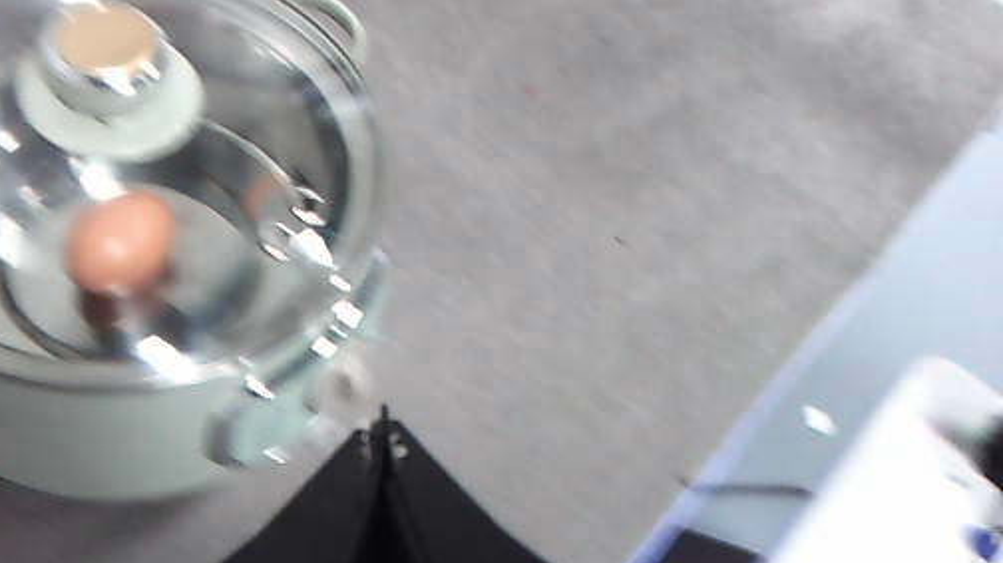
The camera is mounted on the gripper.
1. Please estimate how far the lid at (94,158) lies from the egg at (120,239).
60 millimeters.
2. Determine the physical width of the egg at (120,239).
47 millimeters.
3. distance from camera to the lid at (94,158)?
367 millimeters.
